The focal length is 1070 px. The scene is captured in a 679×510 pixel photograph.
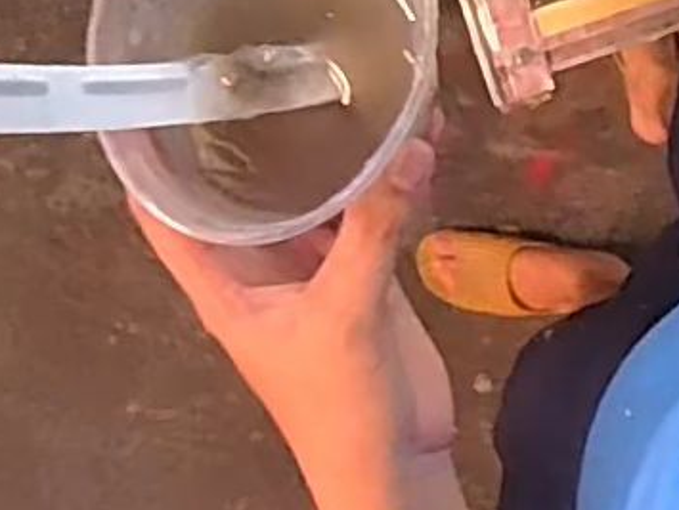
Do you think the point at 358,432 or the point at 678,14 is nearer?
the point at 358,432

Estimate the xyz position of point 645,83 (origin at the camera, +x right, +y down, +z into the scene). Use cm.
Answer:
(35.2, -19.8, 120.6)

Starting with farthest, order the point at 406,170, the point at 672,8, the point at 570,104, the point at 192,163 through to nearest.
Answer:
the point at 570,104
the point at 672,8
the point at 192,163
the point at 406,170

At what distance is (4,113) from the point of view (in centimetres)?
31.6

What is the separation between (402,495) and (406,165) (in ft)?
0.372

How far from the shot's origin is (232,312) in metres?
0.371

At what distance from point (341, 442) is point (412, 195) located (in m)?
0.086

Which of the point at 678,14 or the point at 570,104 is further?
the point at 570,104

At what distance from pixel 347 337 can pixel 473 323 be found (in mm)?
1056

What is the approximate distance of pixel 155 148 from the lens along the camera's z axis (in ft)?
1.216

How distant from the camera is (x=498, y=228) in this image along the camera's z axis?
1.316 meters

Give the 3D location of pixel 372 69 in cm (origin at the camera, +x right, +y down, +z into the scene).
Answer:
(1.2, -6.7, 38.5)

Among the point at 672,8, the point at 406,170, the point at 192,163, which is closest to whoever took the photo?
the point at 406,170

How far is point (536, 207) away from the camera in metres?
1.322

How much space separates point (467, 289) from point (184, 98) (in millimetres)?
988

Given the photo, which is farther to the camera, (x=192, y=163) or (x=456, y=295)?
(x=456, y=295)

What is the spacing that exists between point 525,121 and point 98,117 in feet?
3.375

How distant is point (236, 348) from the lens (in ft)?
1.228

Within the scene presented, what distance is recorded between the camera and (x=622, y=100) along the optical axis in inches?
51.03

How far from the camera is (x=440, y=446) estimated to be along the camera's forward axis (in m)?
0.388

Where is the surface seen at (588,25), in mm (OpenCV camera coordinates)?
(151, -140, 639)

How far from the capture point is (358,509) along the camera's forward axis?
0.370 metres
